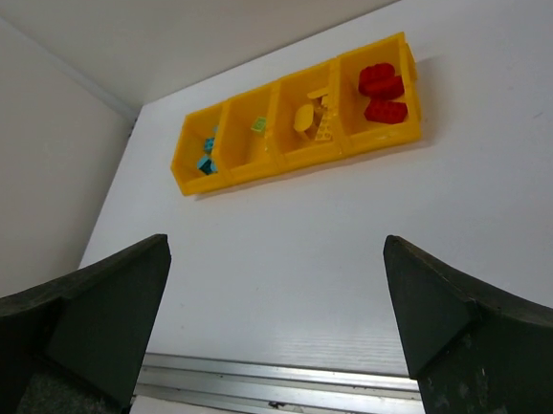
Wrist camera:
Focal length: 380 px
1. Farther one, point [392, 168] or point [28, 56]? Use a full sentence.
Comparing how far point [392, 168] and point [28, 56] are from the camera, the farther is point [28, 56].
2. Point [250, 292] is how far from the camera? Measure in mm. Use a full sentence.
In camera coordinates, point [250, 292] has a depth of 613 mm.
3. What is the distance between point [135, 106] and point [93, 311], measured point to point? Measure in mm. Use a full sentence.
Measured point to point, point [135, 106] and point [93, 311] are 1197 mm apart.
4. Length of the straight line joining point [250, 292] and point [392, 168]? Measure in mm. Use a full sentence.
From point [250, 292] to point [392, 168] it is 299 mm.
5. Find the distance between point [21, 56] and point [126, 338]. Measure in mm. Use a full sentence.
The distance from point [21, 56] to point [126, 338] is 1111 mm.
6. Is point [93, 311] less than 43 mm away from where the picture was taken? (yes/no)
no
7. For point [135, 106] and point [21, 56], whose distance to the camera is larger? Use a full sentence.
Comparing how far point [135, 106] and point [21, 56] are from the camera, the farther is point [135, 106].
